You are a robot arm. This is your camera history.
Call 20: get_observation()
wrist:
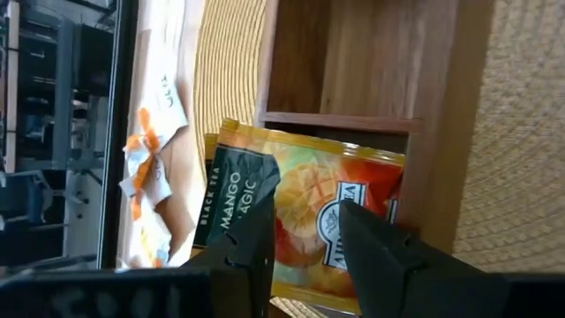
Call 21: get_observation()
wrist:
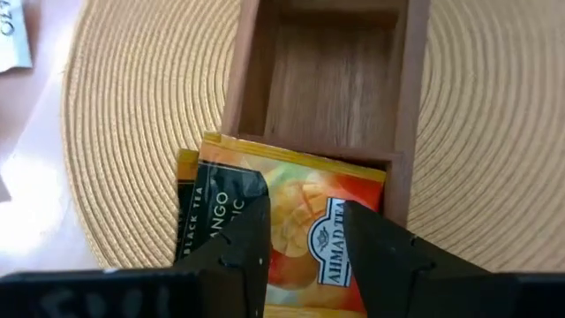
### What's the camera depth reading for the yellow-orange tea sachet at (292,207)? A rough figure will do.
Approximately 11 cm.

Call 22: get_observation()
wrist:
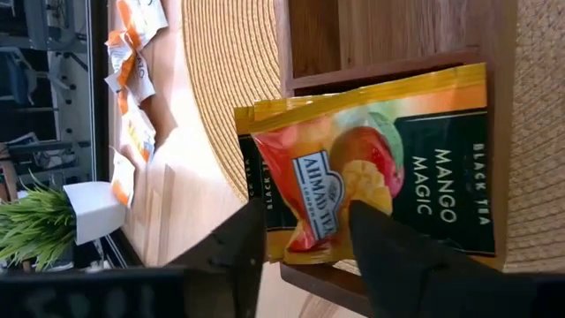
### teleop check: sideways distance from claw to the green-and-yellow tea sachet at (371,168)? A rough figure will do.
I'd say 2 cm to the right.

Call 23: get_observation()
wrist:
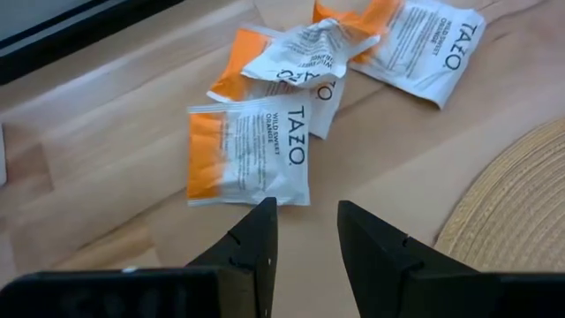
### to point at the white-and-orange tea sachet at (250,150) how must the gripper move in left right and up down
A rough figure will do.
3 cm to the left and 0 cm up, roughly.

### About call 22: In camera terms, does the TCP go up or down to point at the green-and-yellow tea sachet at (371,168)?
Looks like up.

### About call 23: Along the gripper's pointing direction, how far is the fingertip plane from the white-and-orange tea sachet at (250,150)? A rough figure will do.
7 cm more.

